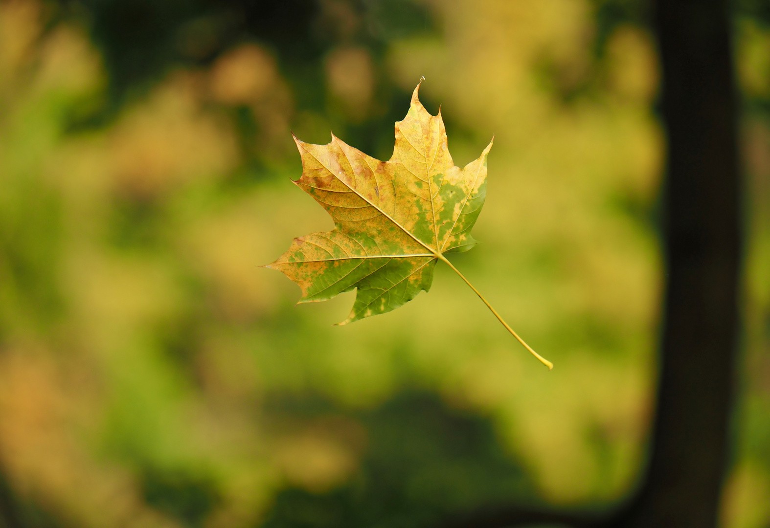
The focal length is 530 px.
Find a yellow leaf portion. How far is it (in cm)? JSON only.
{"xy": [385, 216], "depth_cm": 26.5}
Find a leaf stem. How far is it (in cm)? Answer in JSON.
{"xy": [497, 316], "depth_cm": 23.2}
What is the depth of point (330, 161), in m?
0.254
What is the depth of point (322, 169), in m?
0.253
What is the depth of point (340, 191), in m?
0.259
